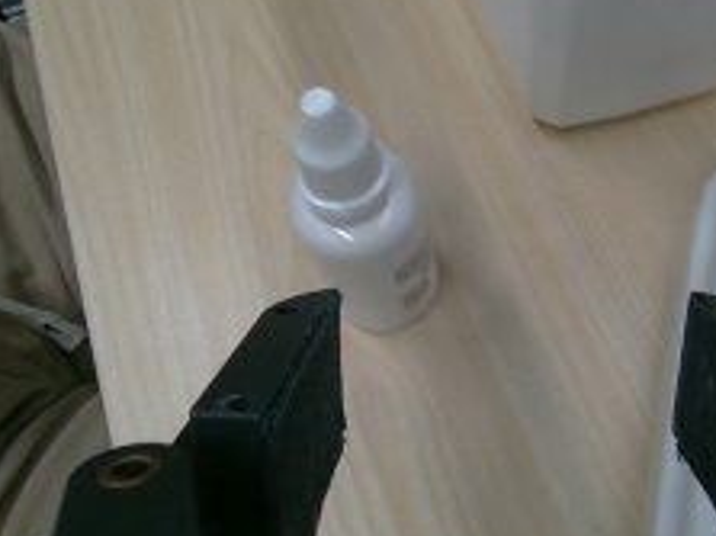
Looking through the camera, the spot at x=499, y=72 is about 0.231 metres away.
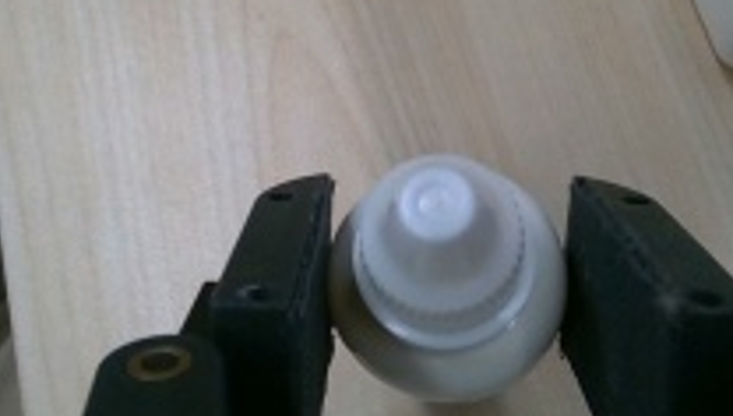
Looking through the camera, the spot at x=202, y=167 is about 0.161 metres away.
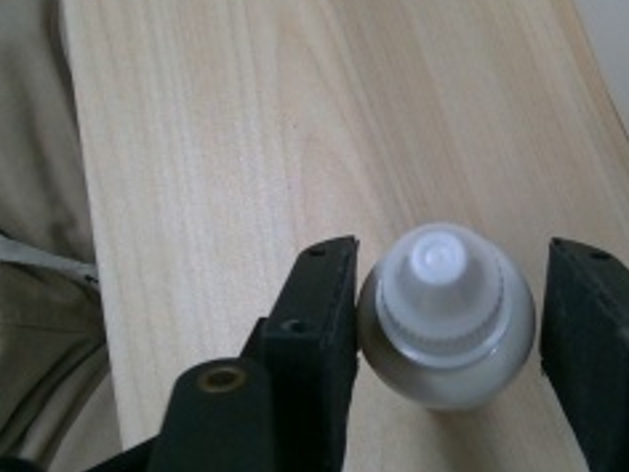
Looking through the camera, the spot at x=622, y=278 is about 0.080 metres away.
